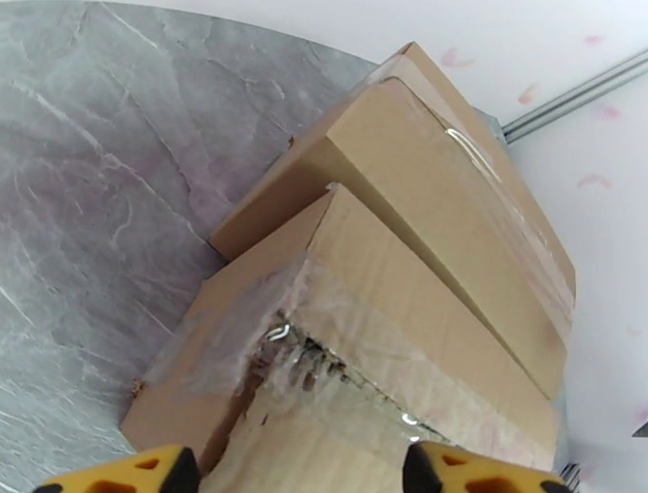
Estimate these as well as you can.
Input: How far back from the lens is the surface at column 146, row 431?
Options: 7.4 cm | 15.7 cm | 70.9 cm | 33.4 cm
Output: 15.7 cm
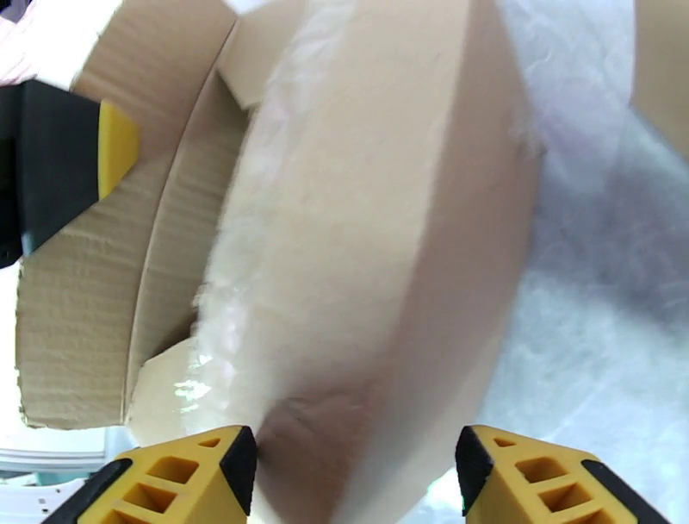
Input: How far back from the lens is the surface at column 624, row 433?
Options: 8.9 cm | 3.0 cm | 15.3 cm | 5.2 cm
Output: 15.3 cm
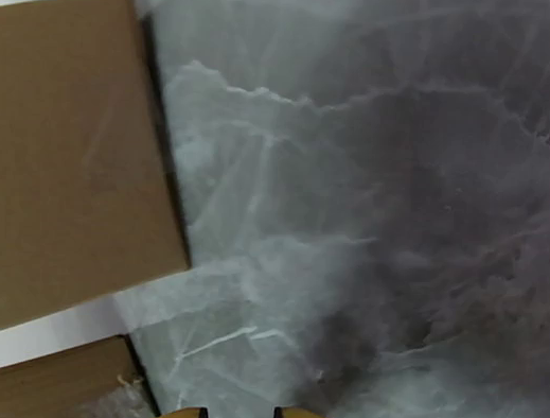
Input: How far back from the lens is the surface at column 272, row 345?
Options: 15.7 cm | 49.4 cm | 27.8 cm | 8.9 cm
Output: 15.7 cm
